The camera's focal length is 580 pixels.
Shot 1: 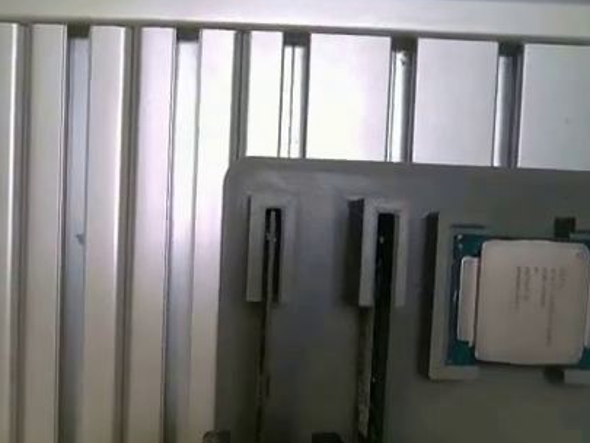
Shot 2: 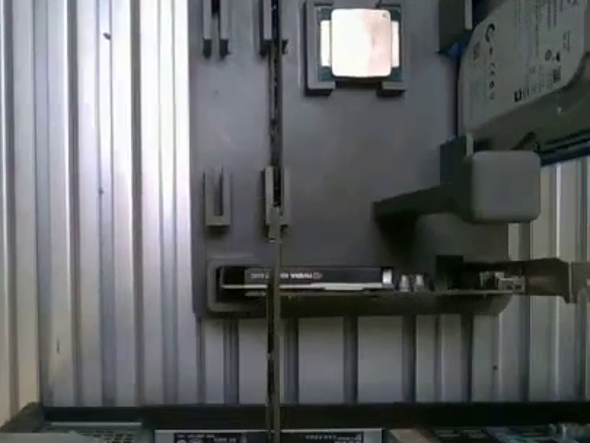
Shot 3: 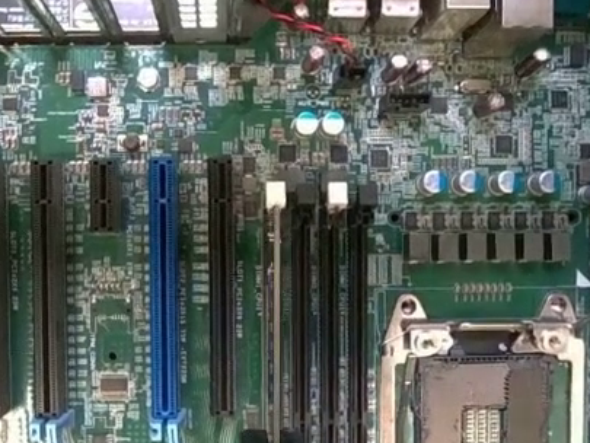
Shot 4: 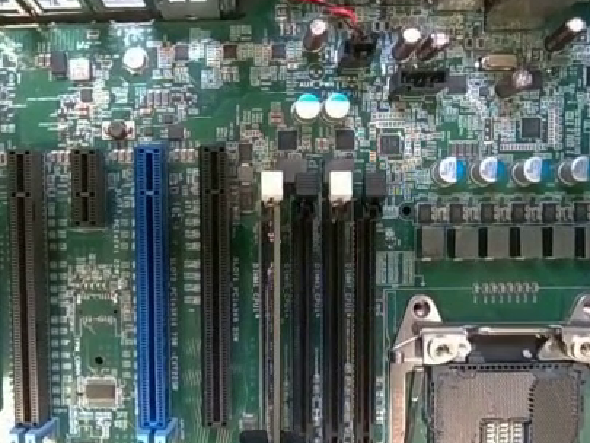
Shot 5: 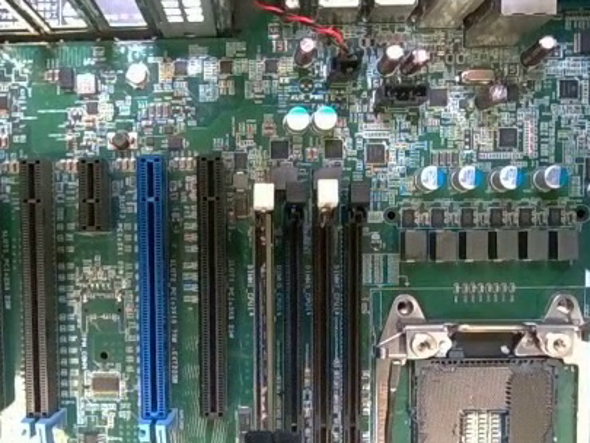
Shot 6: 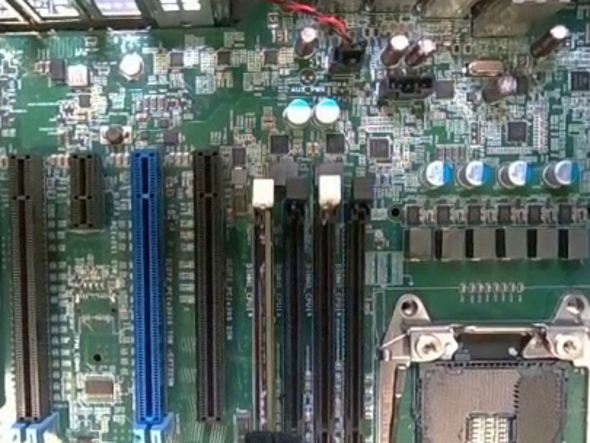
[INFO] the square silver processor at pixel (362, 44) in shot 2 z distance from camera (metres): 0.371
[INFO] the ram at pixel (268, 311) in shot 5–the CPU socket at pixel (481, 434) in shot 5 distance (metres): 0.087
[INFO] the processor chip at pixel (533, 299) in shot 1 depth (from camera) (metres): 0.201
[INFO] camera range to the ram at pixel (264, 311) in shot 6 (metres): 0.192
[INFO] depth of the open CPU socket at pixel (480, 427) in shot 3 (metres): 0.212
